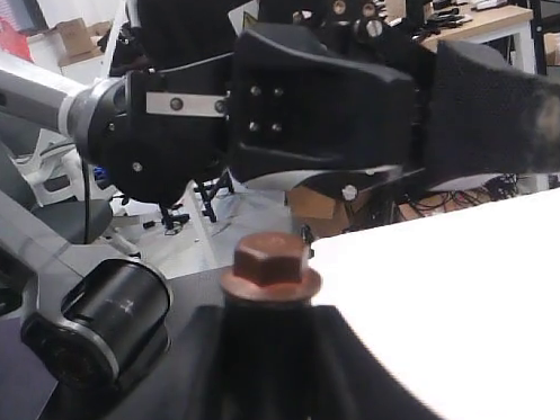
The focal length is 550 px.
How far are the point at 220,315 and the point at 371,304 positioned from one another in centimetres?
49.0

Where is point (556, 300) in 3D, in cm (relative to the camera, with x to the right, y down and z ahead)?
(25.0, 8.1, 51.2)

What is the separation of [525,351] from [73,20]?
15.185 feet

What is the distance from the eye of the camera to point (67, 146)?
7.722 feet

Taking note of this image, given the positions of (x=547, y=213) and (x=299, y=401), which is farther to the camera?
(x=547, y=213)

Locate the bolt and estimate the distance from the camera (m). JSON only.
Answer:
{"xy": [268, 269], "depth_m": 0.104}

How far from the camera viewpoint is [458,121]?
191 mm

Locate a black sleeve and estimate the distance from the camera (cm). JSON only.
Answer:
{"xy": [266, 381], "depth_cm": 10.5}

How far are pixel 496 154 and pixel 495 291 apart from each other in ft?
1.33

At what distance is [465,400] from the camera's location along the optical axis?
0.44 meters

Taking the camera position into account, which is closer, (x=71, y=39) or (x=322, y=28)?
(x=322, y=28)

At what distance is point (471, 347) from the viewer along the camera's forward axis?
489 mm

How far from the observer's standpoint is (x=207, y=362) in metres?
0.09

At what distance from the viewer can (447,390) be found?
0.46m

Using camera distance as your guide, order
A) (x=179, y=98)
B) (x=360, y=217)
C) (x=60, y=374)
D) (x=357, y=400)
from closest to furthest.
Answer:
(x=357, y=400), (x=179, y=98), (x=60, y=374), (x=360, y=217)

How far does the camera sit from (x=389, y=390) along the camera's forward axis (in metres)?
0.08

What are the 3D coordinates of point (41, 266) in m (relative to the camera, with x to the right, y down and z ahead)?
(-0.187, 0.044, 0.430)

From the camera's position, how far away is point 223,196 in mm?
3089

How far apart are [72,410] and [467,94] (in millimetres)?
401
